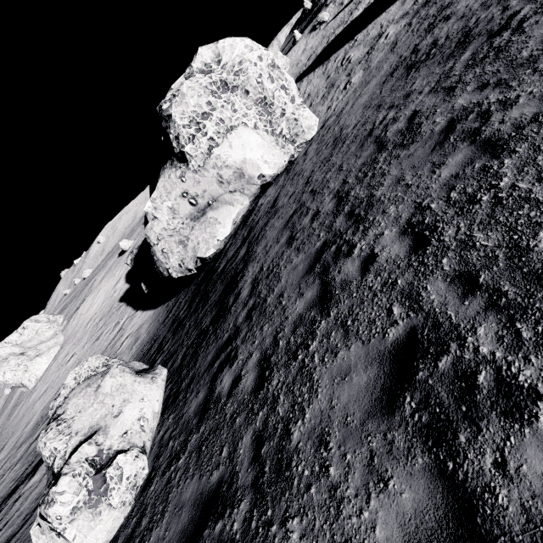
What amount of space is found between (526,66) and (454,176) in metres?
3.10

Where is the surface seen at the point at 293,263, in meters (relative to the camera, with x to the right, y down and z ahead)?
(0.65, -0.24, 8.22)

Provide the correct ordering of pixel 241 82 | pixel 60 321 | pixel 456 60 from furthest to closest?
pixel 60 321 → pixel 241 82 → pixel 456 60

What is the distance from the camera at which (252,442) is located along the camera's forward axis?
187 inches

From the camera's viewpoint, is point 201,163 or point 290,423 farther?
point 201,163

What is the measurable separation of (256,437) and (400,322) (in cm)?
315

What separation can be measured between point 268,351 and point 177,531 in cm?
347

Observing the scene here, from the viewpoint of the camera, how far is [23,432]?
2861 centimetres

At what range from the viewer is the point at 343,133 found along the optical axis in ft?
41.6

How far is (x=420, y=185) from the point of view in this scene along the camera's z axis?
19.1 ft

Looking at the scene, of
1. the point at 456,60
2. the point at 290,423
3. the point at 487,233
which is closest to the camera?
the point at 487,233

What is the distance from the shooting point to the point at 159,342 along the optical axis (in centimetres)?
1631

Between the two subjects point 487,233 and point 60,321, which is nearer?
point 487,233

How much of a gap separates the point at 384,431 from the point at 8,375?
5487 cm

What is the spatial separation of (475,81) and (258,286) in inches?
317

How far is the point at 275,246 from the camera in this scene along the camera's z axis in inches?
409

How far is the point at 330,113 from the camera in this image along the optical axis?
16.8 metres

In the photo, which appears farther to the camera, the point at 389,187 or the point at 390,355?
the point at 389,187

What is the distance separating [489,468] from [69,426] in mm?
9991

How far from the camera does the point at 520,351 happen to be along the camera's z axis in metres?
2.74

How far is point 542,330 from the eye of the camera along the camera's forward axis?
271cm

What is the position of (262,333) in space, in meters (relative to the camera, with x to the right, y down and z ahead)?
(-0.23, 1.58, 6.97)

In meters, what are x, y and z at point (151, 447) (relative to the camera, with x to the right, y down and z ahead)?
(-3.41, 5.00, 7.71)
